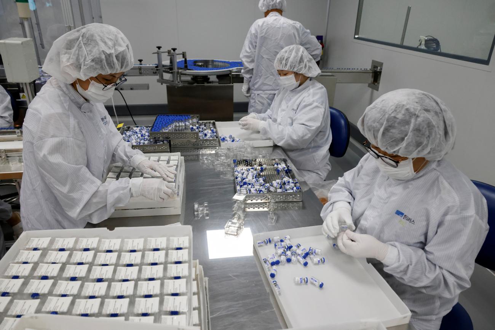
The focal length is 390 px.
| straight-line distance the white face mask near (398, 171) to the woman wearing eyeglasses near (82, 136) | 1.16 metres. |
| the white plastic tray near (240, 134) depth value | 2.51 metres. |
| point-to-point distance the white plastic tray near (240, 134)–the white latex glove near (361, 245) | 1.36 metres. |
